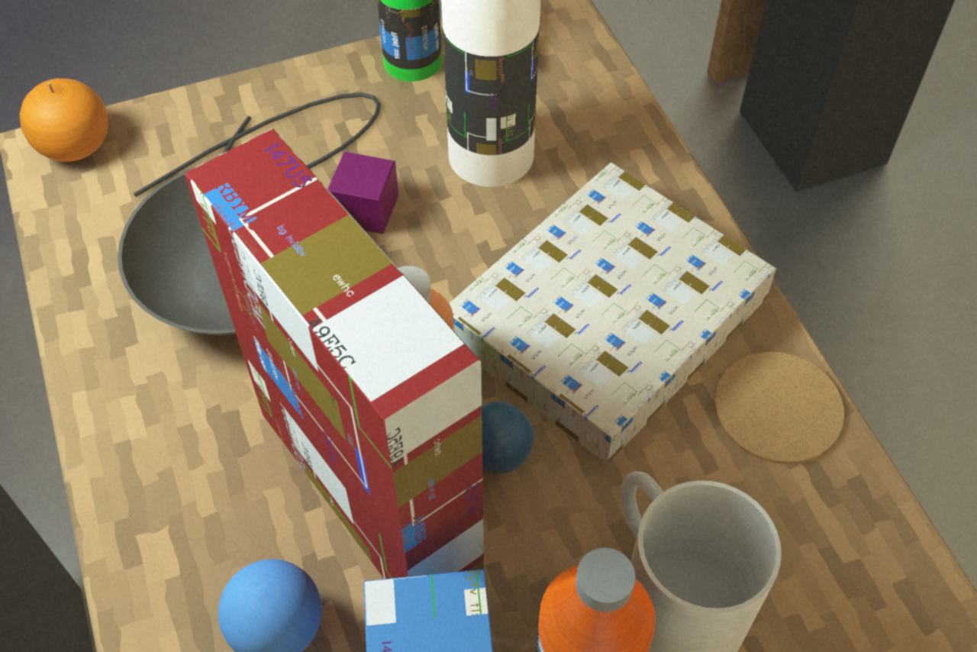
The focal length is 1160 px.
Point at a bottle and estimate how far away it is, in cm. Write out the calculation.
Position in the image: (596, 608)
Edges: (542, 600), (650, 600)
Apparent span = 650 - 542 = 108 px
Real span ≈ 6.0 cm
Distance from the camera = focal length × real span / apparent span = 1160 × 6.0 / 108 = 64.4 cm
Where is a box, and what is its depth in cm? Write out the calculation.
Position in the image: (609, 308)
Edges: (535, 228), (690, 377)
Apparent span = √((690 - 535)² + (377 - 228)²) = 215 px
Real span ≈ 17.1 cm
Distance from the camera = focal length × real span / apparent span = 1160 × 17.1 / 215 = 92.3 cm
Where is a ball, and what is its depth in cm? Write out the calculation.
Position in the image: (269, 608)
Edges: (219, 605), (320, 605)
Apparent span = 320 - 219 = 101 px
Real span ≈ 6.4 cm
Distance from the camera = focal length × real span / apparent span = 1160 × 6.4 / 101 = 73.5 cm
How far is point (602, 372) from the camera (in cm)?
85.0
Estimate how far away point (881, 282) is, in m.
2.115
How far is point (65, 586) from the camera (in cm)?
168.0
